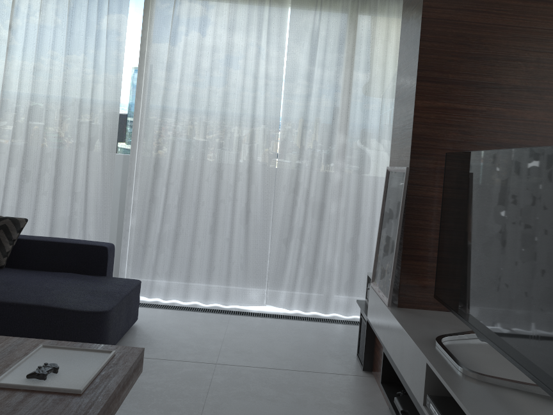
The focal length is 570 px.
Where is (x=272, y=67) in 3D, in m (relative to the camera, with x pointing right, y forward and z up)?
(-0.03, 4.46, 1.12)

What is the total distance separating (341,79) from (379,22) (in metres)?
0.57

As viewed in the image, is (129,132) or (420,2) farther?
(129,132)

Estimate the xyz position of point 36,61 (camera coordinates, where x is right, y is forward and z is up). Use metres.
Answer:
(-1.92, 4.44, 1.16)

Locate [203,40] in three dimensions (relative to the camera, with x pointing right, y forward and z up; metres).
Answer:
(-0.58, 4.38, 1.32)

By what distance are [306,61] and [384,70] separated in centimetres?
63

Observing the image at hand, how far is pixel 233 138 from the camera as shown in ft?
14.8

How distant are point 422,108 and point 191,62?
2.30 meters

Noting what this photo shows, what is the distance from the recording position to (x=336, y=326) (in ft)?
14.1

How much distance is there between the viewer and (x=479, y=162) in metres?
2.27

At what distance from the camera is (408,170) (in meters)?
2.81

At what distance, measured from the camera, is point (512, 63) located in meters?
2.78

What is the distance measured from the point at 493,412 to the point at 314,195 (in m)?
2.96

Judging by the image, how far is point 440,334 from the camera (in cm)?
246

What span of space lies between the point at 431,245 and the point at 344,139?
5.89 ft

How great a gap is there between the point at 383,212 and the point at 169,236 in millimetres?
1959

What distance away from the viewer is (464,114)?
2.80 m

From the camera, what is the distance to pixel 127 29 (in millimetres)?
4565

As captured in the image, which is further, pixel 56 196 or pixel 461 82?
pixel 56 196

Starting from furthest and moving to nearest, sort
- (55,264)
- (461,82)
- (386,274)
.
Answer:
(55,264) → (386,274) → (461,82)

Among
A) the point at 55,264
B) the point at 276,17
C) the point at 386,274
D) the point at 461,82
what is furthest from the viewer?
the point at 276,17

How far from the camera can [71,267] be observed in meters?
3.95

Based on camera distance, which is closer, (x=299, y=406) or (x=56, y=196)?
(x=299, y=406)
